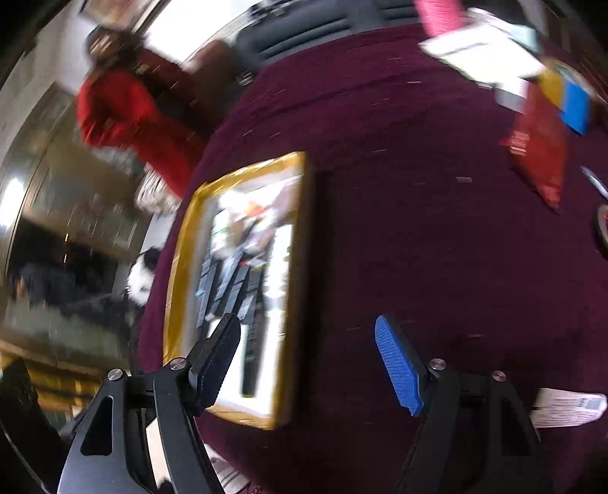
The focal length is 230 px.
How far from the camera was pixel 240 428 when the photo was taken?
7.84 inches

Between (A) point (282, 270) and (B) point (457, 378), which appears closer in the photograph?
(B) point (457, 378)

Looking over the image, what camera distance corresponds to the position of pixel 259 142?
34.7 cm

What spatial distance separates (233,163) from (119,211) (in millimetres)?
2714

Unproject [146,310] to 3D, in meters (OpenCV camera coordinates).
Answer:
(-0.299, 0.100, 0.360)

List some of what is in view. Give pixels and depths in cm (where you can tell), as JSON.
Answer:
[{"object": "white label", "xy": [570, 409]}, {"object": "tray", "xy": [295, 266], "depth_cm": 19.5}]

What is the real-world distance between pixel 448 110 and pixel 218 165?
380 millimetres

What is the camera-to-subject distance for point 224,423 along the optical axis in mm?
211

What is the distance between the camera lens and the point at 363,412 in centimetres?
15.3

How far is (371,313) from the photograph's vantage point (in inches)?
7.09

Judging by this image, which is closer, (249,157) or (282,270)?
(282,270)

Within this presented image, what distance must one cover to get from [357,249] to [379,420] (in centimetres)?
15.0

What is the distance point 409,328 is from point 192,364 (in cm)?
15.1

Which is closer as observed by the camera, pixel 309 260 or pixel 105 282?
pixel 309 260

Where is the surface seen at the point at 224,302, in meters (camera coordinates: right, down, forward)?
(-0.091, 0.051, 0.252)

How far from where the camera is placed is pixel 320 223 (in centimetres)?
23.4

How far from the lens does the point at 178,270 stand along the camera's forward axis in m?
0.277

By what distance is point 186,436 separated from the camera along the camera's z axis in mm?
41
